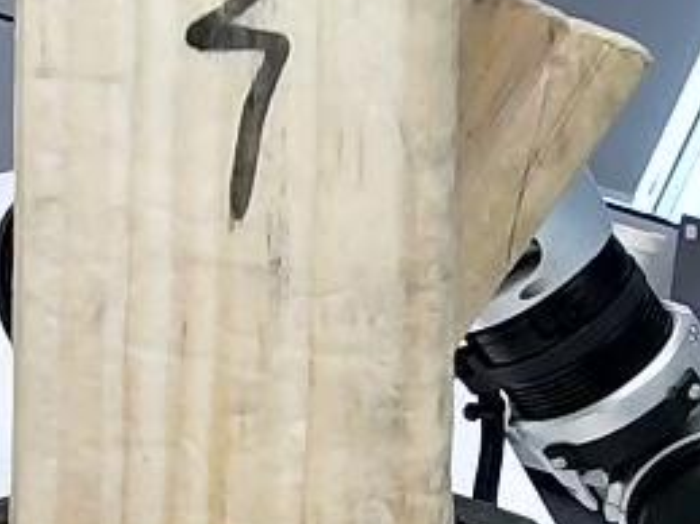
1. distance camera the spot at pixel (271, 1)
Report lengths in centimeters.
8.5 centimeters or so.
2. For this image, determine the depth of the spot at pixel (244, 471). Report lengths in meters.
0.075 meters from the camera.
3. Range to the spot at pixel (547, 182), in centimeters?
15.2 centimeters.
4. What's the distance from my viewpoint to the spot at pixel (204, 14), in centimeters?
Maybe 8.4 centimeters.
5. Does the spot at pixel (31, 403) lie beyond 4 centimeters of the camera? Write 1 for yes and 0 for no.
1
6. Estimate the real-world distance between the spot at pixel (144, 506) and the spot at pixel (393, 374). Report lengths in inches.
approx 1.1 inches
